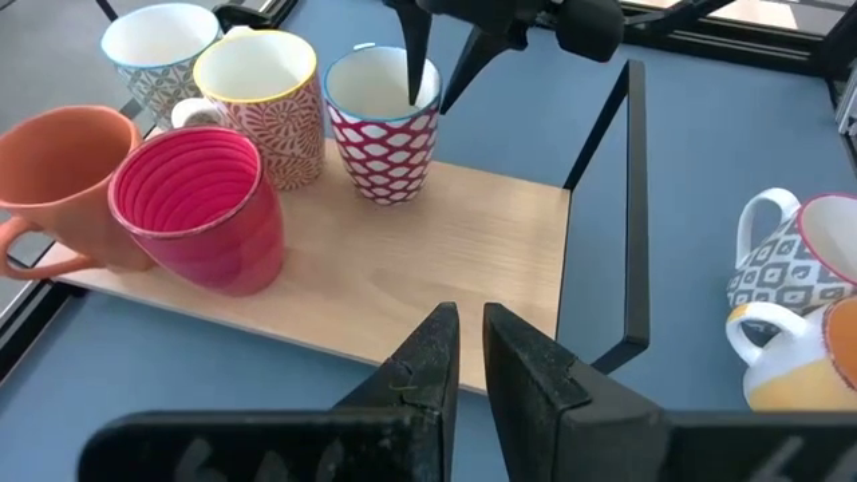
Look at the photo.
If the red-and-white patterned mug at (255, 68) tows the white handle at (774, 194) behind it, which way is the pair heading in the image, right or left? Return JSON.
=> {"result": "left"}
Does a tool sliding straight from the white handle to the red-and-white patterned mug at (255, 68) move toward the image's right edge? Return JSON.
=> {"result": "no"}
